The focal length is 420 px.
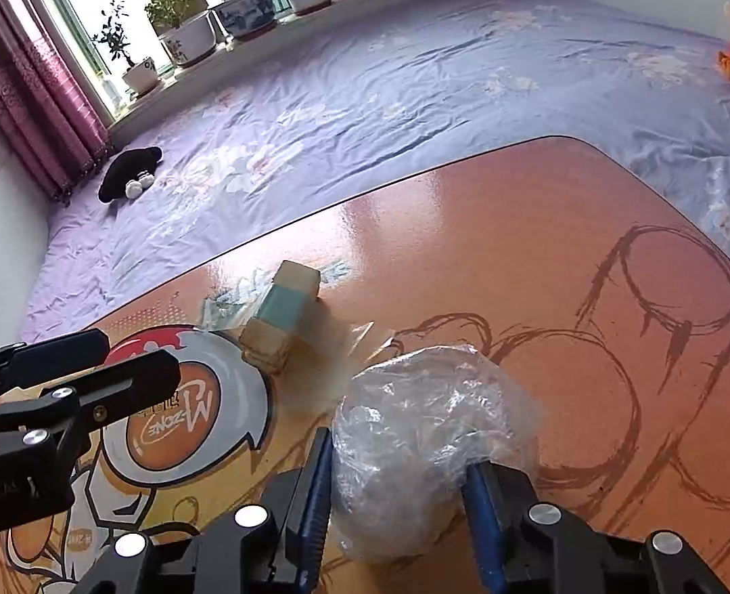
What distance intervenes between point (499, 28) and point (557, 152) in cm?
121.0

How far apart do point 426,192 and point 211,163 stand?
0.918 meters

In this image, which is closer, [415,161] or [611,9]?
[415,161]

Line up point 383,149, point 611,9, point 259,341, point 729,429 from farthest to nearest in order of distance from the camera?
1. point 611,9
2. point 383,149
3. point 259,341
4. point 729,429

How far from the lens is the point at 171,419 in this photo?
0.182 metres

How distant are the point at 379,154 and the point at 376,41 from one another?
771 mm

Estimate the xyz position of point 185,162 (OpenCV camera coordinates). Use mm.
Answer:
(-511, -386, 1062)

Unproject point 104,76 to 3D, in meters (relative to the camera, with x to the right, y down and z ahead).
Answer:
(-1.036, -0.878, 1.232)

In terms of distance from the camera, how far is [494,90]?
0.829 m

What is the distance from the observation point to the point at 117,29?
1090 mm

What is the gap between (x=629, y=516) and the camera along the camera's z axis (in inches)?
3.93

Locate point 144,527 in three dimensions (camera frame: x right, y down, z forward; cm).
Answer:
(-10.2, 9.9, 14.6)

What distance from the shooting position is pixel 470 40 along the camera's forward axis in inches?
42.30

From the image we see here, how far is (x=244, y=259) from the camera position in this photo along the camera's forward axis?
0.826ft

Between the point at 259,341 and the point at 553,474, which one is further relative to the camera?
the point at 259,341

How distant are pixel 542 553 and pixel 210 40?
5.647ft

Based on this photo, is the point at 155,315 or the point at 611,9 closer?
the point at 155,315

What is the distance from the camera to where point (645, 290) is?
154mm

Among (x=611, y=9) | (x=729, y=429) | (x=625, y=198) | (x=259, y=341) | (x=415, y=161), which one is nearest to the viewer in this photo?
(x=729, y=429)

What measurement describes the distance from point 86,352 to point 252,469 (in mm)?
101

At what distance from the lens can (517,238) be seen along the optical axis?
19.6 cm

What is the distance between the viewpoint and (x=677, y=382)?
123 millimetres

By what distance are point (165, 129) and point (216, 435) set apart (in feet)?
4.788
